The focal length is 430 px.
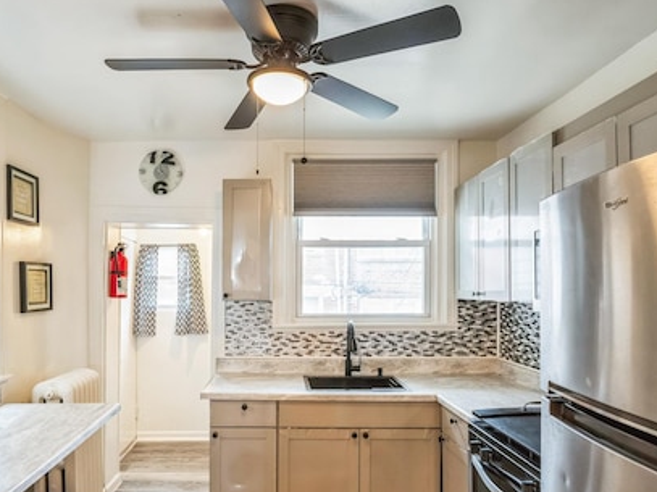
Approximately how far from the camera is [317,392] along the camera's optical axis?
2421 mm

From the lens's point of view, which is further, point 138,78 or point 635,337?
point 138,78

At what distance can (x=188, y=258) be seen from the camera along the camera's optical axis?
13.0 feet

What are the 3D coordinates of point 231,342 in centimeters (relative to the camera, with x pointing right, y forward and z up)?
(-70, 295, -69)

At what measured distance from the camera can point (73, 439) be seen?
1.55 metres

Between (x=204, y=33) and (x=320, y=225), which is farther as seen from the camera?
(x=320, y=225)

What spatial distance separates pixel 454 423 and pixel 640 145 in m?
1.47

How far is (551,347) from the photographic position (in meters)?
1.25

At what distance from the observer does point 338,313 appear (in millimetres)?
3125

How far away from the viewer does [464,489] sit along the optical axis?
216 cm

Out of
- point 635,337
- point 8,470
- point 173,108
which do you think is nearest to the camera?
point 635,337

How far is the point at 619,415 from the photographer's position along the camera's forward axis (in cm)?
100

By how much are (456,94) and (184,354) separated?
3.12 metres

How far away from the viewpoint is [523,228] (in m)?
2.30

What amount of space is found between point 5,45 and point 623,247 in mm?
2320

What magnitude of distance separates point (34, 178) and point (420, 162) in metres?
2.53

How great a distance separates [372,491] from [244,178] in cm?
215

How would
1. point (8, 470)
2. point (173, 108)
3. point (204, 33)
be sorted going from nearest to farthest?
point (8, 470) < point (204, 33) < point (173, 108)

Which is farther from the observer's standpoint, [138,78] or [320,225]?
[320,225]

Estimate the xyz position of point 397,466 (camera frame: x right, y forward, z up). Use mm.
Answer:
(381, 2394, -1253)

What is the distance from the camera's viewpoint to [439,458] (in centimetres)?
242

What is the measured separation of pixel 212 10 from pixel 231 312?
6.29 feet

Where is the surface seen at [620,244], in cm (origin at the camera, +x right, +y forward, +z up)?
(62, 101, 0)
